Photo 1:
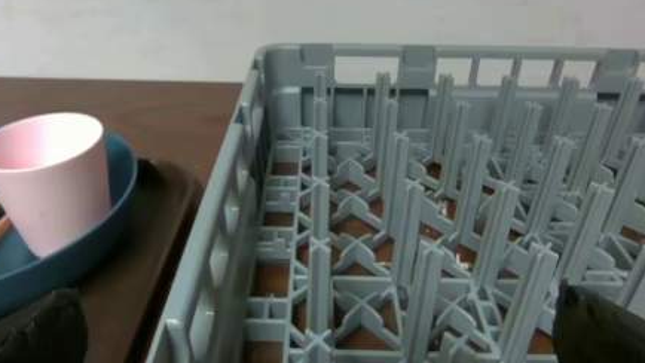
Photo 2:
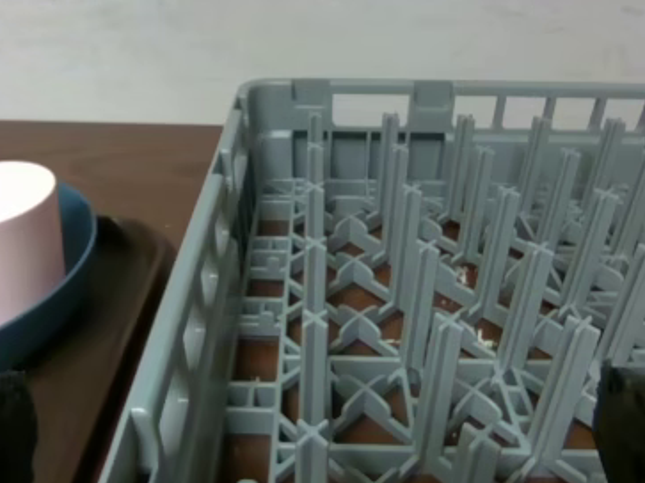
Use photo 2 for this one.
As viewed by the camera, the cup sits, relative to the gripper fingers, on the left.
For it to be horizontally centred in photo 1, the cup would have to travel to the right.
